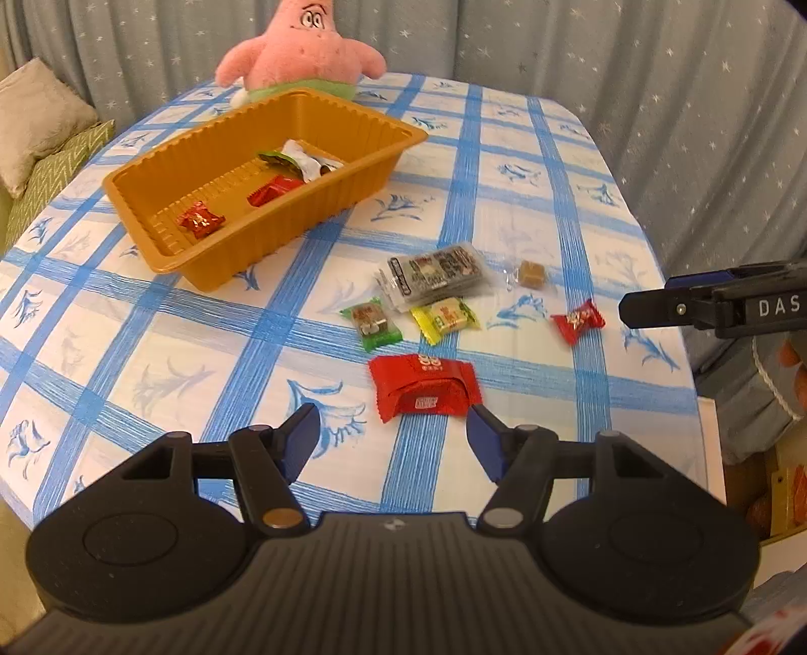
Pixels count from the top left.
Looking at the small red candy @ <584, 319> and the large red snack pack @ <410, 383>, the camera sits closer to the large red snack pack.
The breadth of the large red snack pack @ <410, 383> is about 3.6 centimetres.
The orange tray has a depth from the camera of 36.5 centimetres.
